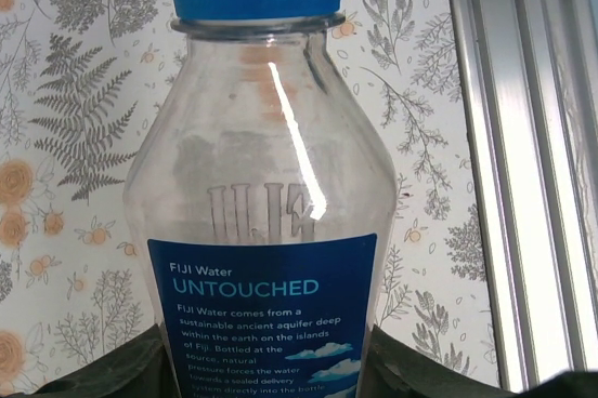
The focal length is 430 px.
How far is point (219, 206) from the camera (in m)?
0.073
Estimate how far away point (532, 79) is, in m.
0.301
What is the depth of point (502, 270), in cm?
29.0
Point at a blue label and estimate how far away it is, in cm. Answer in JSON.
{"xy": [267, 319], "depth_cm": 8.0}
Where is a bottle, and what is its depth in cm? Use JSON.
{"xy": [260, 191], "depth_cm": 7.2}
